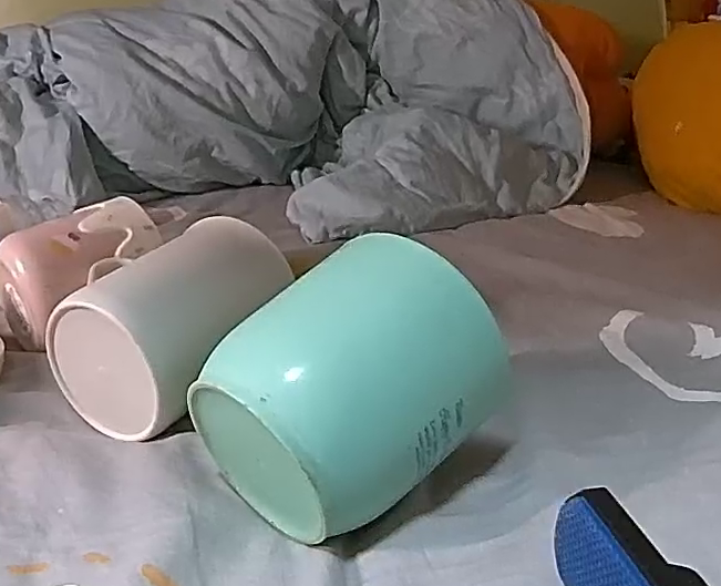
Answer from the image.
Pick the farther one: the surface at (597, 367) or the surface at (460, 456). surface at (597, 367)
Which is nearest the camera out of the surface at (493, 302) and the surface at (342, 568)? surface at (342, 568)
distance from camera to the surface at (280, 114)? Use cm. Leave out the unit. 75
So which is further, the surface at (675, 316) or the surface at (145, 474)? surface at (675, 316)
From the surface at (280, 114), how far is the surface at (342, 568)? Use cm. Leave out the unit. 62
